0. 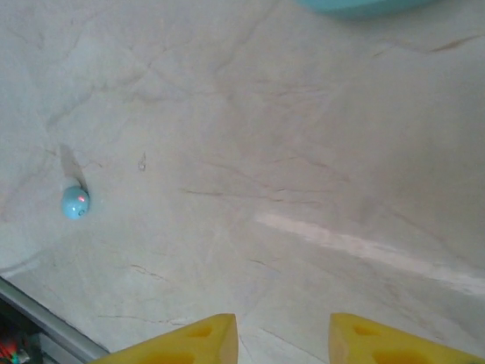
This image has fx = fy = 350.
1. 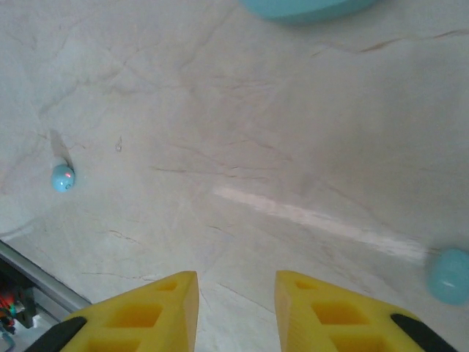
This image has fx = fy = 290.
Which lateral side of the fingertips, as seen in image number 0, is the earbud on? left
